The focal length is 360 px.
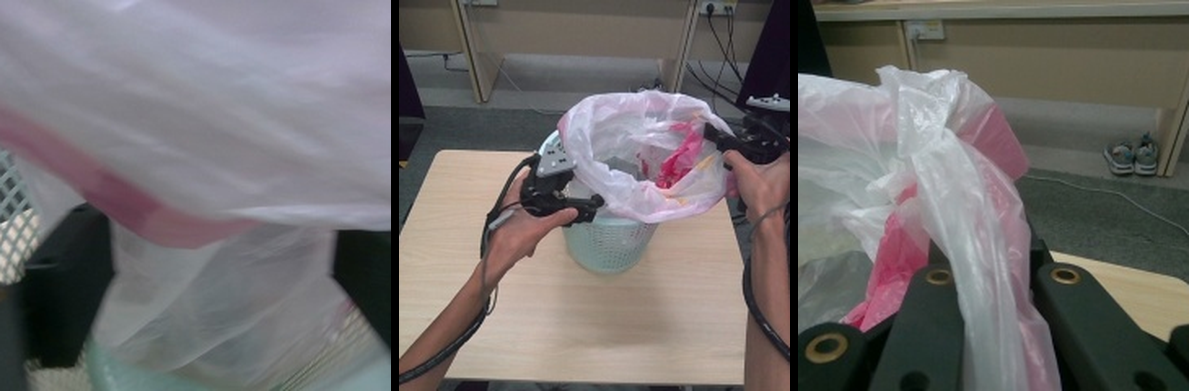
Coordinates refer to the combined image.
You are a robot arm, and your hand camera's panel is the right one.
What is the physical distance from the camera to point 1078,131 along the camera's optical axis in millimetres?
1993

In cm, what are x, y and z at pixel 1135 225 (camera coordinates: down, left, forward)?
(11.7, -54.7, 145.4)

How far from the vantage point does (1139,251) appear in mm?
1358

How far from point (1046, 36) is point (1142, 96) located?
0.451 meters

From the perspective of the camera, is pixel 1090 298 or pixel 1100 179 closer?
pixel 1090 298

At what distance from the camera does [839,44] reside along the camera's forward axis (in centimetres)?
165.9

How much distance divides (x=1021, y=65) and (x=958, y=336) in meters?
1.572

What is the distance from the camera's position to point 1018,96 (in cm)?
161.4

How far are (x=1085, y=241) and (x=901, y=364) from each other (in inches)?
55.04

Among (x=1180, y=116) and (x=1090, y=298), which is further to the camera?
(x=1180, y=116)

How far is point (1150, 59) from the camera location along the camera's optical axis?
138.8 centimetres

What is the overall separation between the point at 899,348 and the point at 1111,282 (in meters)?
0.479

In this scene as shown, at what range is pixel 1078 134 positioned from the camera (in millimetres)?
1975

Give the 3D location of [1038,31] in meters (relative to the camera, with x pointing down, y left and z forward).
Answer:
(-0.642, -0.171, 1.416)

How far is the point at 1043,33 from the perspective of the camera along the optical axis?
4.640 feet

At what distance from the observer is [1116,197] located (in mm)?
1576

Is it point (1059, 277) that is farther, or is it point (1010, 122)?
point (1010, 122)
